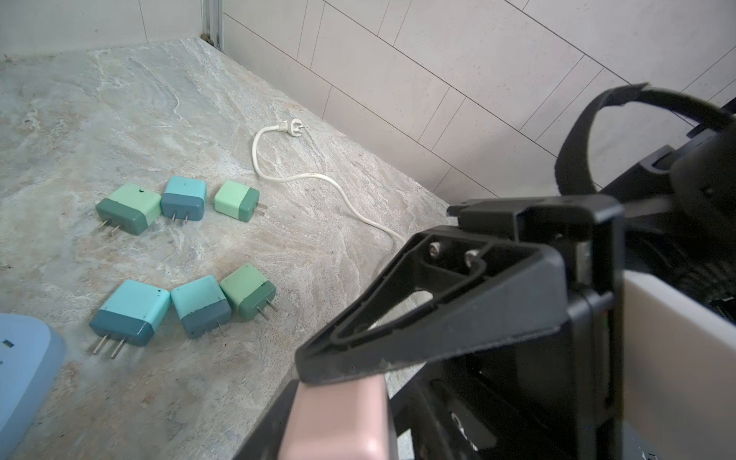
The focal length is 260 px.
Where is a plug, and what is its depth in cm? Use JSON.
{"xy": [128, 318], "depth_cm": 22.2}
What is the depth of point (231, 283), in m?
0.275
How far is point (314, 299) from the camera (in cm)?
32.9
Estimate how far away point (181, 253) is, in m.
0.298
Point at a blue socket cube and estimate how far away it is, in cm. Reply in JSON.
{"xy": [182, 200], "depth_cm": 30.7}
